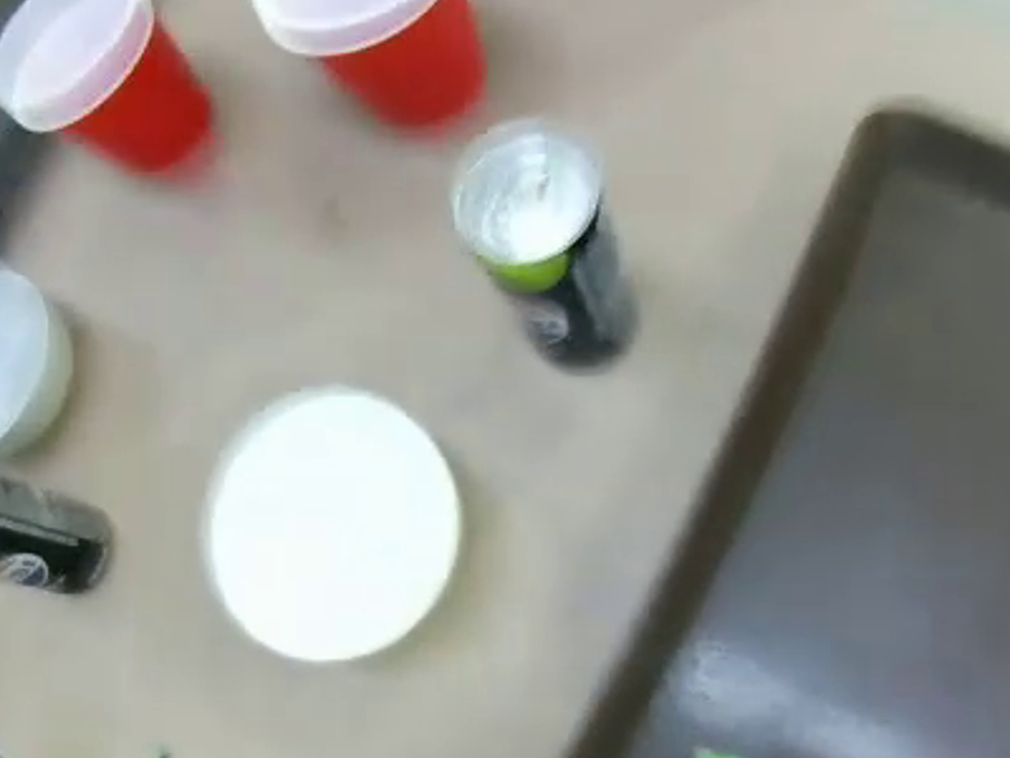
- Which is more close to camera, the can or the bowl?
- the can
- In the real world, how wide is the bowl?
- about 0.116 m
